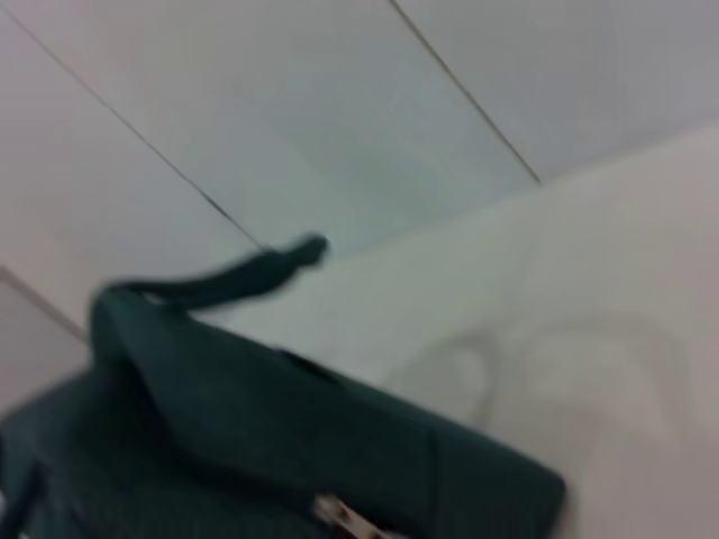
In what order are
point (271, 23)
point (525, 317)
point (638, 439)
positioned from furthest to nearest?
point (271, 23) → point (525, 317) → point (638, 439)

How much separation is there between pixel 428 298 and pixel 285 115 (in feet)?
0.719

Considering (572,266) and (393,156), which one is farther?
(393,156)

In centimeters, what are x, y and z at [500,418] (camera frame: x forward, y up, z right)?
(33.3, -7.2, 6.5)

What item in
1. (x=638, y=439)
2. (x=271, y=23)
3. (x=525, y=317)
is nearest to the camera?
(x=638, y=439)

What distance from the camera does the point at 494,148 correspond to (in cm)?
52.0

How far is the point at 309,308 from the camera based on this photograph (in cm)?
66.6

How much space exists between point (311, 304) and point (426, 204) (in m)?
0.160

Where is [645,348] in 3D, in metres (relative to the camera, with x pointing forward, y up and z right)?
(0.301, -0.034, 0.122)

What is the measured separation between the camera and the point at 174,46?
0.599 meters

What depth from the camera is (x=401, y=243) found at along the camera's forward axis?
24.52 inches

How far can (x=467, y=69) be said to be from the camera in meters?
0.478

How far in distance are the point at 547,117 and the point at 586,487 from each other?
11.36 inches

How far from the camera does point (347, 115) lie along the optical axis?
565mm

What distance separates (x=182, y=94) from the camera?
636 millimetres

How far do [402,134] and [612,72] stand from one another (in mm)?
174

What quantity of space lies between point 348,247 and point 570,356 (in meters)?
0.376

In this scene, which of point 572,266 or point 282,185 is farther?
point 282,185

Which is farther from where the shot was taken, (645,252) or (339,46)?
(339,46)

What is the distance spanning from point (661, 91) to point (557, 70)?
0.065 m

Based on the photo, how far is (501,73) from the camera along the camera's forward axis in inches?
18.41

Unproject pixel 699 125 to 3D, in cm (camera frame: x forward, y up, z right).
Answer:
(41.5, 8.8, 20.1)

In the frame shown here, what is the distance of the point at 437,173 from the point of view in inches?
22.16
